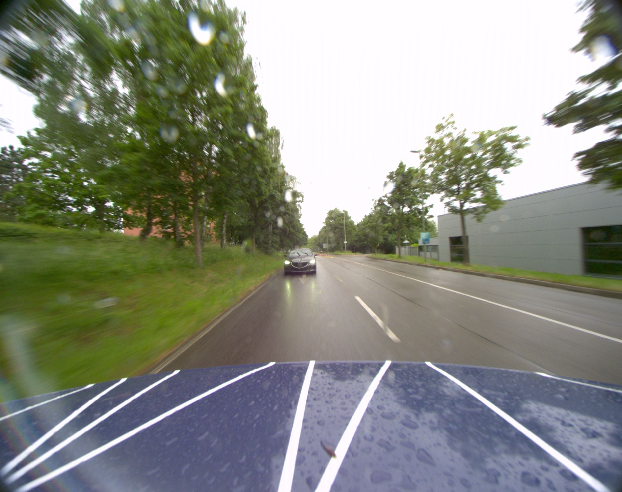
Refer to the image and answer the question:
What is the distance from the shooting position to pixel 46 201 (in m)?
22.4

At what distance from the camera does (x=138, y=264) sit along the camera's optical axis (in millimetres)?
8160

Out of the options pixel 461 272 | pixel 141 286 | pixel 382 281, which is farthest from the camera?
pixel 461 272

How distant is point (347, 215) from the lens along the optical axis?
5211cm

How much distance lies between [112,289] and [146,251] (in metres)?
4.31

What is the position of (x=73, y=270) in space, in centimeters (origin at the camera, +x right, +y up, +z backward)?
(-608, -62, -584)

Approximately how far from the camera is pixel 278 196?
71.9 feet

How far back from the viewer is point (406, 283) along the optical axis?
952 centimetres

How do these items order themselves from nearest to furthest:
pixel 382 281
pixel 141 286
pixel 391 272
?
pixel 141 286, pixel 382 281, pixel 391 272

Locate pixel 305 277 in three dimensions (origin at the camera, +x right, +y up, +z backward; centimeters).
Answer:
(-29, -173, -1231)

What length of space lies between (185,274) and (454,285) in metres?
11.1

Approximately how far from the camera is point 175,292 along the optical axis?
7764mm

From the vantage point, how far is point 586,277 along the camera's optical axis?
12582 millimetres

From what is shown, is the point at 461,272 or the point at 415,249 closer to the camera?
the point at 461,272

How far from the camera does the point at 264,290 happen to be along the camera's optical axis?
894 centimetres

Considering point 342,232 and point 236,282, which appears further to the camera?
point 342,232

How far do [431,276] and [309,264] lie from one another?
20.8ft

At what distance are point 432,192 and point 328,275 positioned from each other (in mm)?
8850

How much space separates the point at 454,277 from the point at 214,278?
1173 cm

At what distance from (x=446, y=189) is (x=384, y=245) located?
3827 cm

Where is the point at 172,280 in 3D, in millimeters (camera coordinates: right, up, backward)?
(-5275, -1320, -8650)

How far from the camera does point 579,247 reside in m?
13.7

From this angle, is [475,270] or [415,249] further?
[415,249]
